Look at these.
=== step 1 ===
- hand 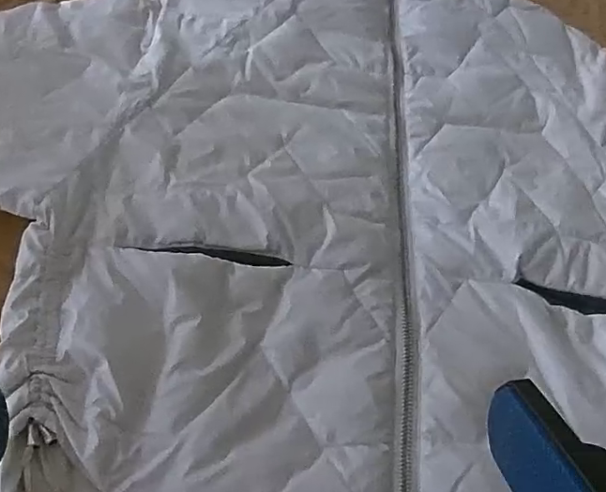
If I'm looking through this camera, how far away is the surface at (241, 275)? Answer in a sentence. I'd say 43.5 centimeters.
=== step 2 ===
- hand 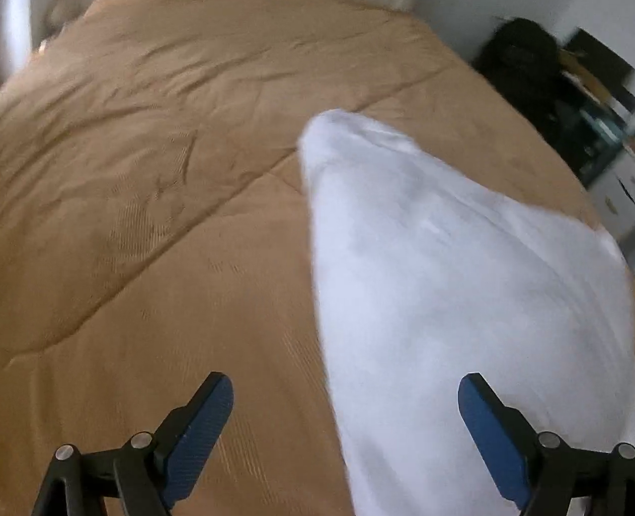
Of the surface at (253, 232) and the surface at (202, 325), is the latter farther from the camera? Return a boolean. false
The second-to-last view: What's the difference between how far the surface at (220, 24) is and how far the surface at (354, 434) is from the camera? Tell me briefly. 21.3 centimeters farther.
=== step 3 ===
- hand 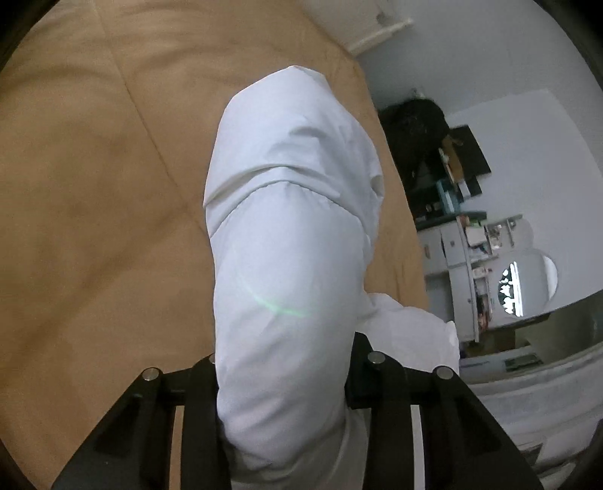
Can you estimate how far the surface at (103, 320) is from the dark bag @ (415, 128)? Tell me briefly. 179.0 centimeters
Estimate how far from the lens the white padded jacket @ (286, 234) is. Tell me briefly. 6.9 centimeters, roughly.
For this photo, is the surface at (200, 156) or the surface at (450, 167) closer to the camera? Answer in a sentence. Pretty sure it's the surface at (200, 156).
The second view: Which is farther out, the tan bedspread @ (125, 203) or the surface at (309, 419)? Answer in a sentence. The tan bedspread @ (125, 203) lies farther out.
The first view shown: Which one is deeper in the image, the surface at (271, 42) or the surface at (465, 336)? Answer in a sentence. I think the surface at (271, 42).
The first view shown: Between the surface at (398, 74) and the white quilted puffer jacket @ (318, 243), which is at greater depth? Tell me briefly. Probably the surface at (398, 74).
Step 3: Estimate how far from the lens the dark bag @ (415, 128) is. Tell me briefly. 131.1 centimeters, roughly.
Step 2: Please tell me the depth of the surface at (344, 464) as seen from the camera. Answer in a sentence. I'd say 17.7 centimeters.
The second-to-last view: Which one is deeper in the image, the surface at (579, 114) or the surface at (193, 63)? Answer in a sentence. It would be the surface at (579, 114).
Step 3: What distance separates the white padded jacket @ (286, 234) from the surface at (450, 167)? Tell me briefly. approx 199.7 centimeters
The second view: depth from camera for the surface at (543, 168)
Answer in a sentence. Its depth is about 51.8 centimeters.
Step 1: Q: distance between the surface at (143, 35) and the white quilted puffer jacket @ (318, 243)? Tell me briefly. About 30.5 centimeters, straight-line.
